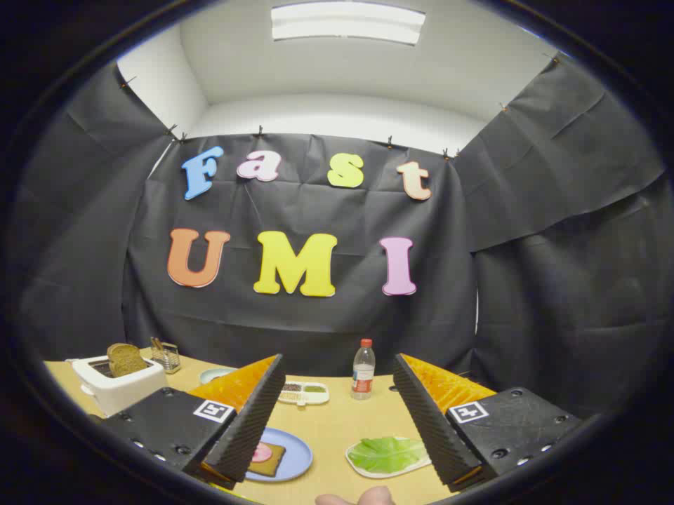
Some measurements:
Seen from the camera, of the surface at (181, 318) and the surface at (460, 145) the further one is the surface at (460, 145).
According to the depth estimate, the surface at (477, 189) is 94.7 centimetres from the camera.
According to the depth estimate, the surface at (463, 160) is 103.8 centimetres from the camera.
